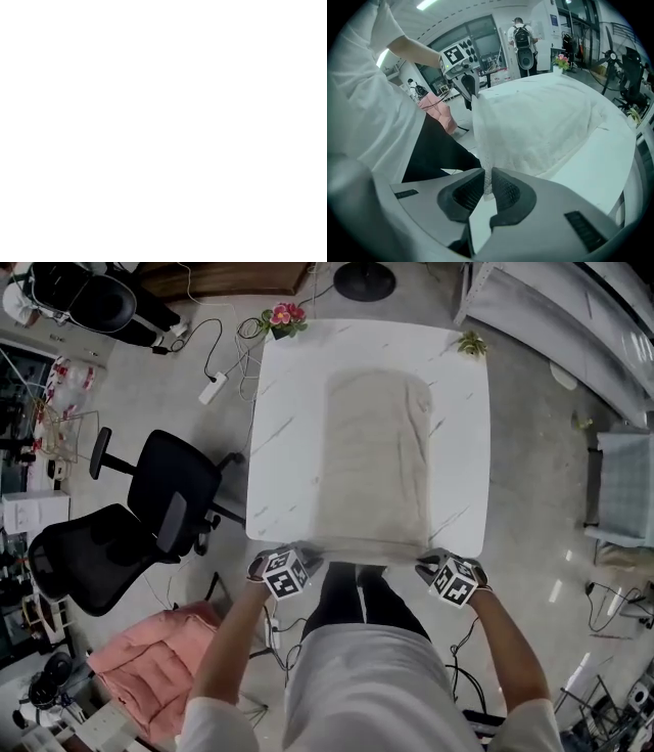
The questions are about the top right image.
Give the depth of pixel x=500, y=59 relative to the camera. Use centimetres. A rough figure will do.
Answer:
215 cm or so.
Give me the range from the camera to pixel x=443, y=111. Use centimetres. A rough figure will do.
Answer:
It's 107 cm away.
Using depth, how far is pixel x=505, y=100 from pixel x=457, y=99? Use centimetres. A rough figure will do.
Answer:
I get 288 cm.
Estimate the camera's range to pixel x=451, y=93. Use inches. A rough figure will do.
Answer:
The depth is 113 in.
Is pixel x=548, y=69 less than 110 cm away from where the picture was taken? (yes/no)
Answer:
no
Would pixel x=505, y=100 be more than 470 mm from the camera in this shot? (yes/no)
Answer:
no
